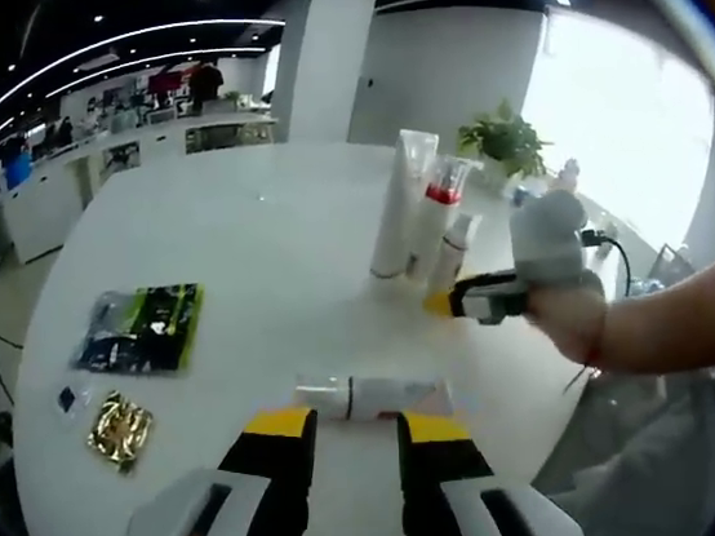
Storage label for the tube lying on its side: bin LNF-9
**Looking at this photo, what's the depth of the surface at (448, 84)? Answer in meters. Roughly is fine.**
roughly 2.11 metres

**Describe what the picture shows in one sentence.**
A gripper with yellow-tipped jaws is over a white table holding white tubes and bottles, a dark green packet and a gold wrapper, with a person's arm and another yellow-tipped gripper at the right and an office behind.

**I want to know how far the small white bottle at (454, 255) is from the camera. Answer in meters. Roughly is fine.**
roughly 0.29 metres

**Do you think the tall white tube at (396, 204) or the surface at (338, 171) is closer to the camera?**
the tall white tube at (396, 204)

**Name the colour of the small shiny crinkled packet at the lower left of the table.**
Gold

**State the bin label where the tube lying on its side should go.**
LNF-9

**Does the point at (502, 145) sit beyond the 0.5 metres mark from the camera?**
yes

